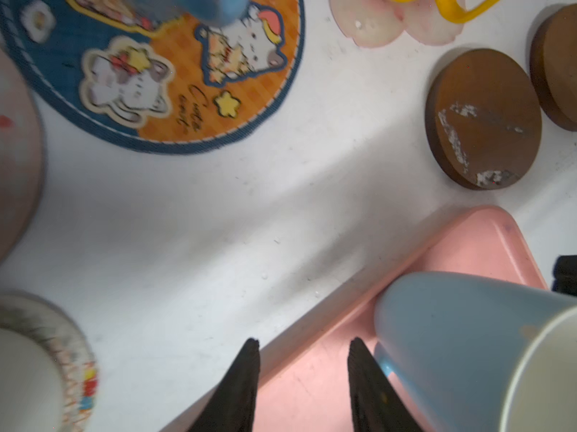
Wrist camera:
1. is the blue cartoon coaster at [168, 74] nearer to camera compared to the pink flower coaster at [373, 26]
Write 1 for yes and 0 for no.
1
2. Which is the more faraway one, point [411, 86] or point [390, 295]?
point [411, 86]
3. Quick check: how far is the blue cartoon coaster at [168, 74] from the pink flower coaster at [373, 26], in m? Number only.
0.153
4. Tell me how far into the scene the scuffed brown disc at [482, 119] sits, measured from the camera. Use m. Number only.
0.186
